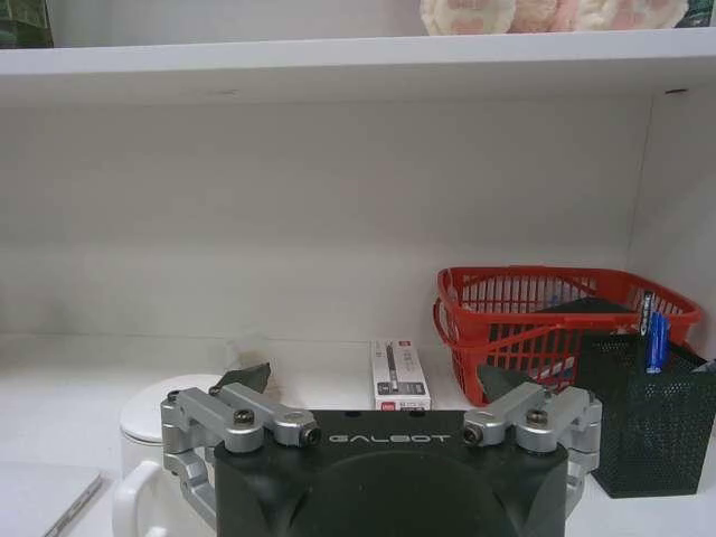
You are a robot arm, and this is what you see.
The blue marker at (655, 341) has a depth from the camera of 15 inches.
The point at (78, 285) has a depth from the camera of 26 inches.
The point at (38, 160) has a depth from the camera of 24 inches.
The point at (57, 166) has a depth from the camera of 24 inches.
